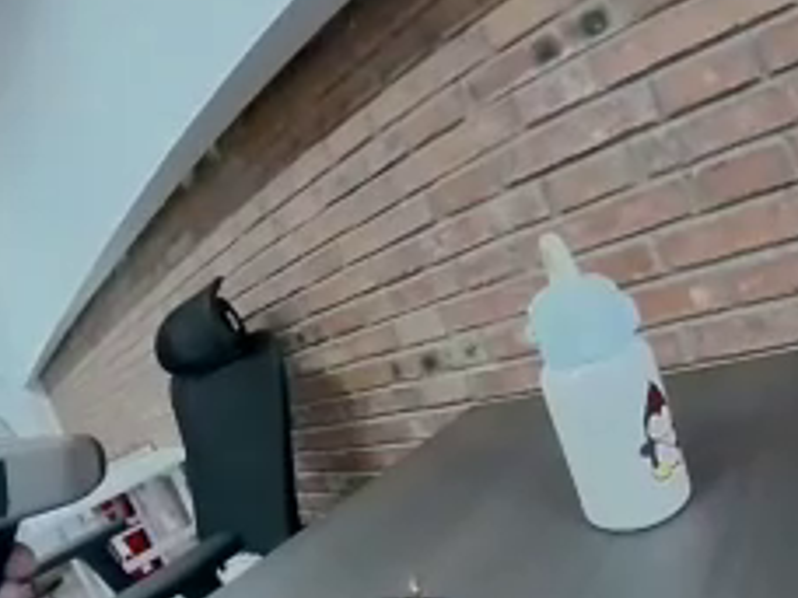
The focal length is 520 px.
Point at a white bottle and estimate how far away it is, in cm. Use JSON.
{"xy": [603, 393], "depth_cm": 34.7}
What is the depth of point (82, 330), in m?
2.28
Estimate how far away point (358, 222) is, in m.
0.92
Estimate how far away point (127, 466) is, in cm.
176.4
